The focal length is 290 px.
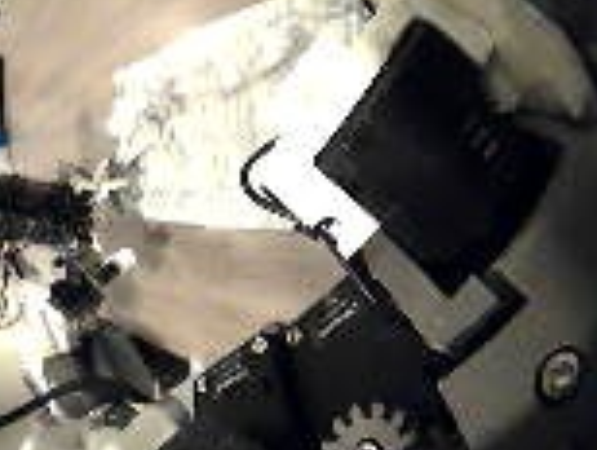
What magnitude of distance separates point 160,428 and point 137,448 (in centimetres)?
5.8

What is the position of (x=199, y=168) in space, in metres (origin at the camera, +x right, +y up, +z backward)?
(-0.126, 0.073, -0.369)

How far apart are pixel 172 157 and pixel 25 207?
21.7cm

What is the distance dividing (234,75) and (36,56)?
73.1cm

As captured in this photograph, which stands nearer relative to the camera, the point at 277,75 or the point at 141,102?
the point at 277,75

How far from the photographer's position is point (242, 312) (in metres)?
0.429

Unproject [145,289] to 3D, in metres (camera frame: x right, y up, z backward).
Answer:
(-0.286, -0.136, -0.522)

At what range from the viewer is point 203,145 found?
355 mm

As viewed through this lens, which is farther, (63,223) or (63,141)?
(63,141)

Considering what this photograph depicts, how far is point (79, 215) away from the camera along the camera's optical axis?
31.8 cm

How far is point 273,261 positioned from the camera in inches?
15.10

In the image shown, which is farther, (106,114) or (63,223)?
(106,114)

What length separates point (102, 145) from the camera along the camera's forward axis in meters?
0.464

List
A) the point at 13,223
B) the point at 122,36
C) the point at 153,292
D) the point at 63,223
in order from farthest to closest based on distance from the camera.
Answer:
the point at 153,292
the point at 122,36
the point at 63,223
the point at 13,223

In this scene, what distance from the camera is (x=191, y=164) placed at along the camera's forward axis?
37.2cm

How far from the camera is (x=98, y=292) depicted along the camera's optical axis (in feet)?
1.155

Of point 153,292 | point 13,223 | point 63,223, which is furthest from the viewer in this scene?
point 153,292

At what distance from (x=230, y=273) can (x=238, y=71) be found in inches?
10.63

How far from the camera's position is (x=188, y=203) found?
0.394m

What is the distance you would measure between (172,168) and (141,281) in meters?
0.269

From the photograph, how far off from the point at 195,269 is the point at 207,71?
0.965ft

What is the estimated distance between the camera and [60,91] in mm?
488

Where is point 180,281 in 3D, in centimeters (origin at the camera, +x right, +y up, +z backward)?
(-19.0, -10.0, -46.9)
